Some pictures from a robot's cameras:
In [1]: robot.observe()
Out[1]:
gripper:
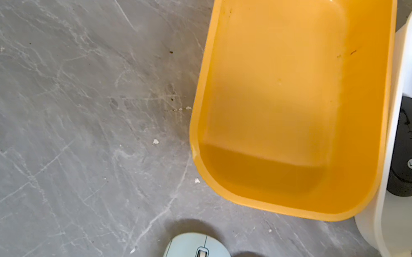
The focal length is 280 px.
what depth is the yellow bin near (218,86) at about 27.7 cm
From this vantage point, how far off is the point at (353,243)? about 26.4 cm
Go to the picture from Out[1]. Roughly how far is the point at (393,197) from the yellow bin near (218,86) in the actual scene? about 21.7 cm
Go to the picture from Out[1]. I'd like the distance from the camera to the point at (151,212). about 24.9 cm
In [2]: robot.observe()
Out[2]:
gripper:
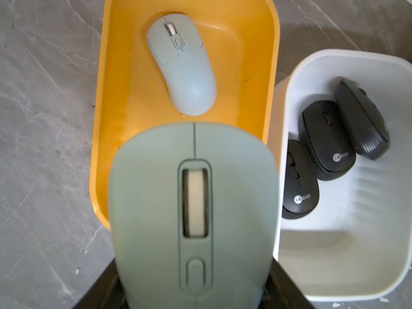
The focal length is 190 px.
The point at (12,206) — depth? about 20.8 cm
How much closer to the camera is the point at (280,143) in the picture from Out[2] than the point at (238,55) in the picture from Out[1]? 9.0 cm
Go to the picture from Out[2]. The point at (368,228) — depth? about 26.4 cm
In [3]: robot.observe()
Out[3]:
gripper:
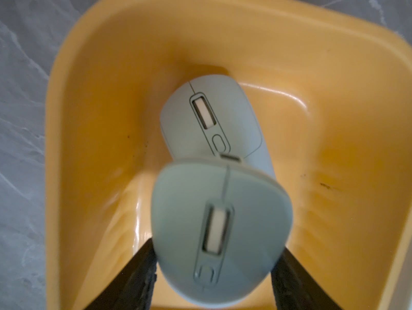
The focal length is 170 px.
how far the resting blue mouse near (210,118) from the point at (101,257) about 9.8 cm
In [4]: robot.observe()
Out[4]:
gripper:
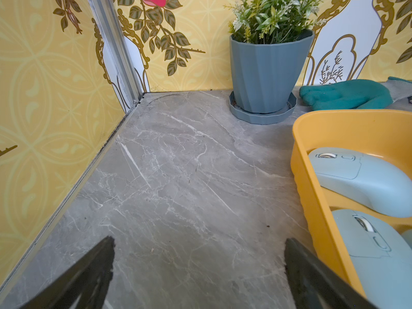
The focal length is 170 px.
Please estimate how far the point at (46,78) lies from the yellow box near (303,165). about 39.5 cm
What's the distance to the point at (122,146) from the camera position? about 32.2 cm
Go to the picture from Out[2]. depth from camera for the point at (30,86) about 19.8 cm
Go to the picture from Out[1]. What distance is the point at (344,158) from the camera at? about 26.2 cm
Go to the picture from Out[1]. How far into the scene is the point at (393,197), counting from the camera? about 27.3 cm
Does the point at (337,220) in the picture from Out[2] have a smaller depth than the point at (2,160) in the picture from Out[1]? no
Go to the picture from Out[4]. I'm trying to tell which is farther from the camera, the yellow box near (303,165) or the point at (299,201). the point at (299,201)
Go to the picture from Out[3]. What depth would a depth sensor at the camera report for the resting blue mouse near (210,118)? about 9.9 cm
